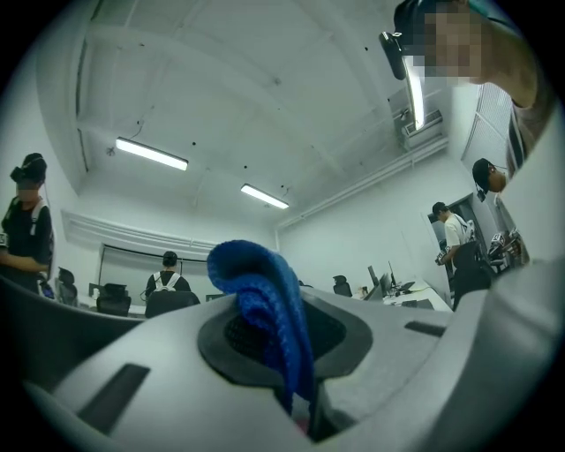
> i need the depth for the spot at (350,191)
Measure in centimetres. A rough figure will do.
276 centimetres.
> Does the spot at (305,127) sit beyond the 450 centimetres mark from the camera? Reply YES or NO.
NO.
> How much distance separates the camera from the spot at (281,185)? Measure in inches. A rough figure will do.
127 inches.
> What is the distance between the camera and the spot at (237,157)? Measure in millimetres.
2350 millimetres.
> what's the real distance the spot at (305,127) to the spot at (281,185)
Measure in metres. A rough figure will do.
1.51 metres.
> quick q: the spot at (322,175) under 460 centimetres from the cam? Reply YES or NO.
YES.
